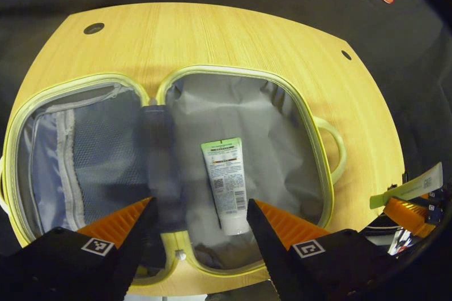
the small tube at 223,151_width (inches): 2
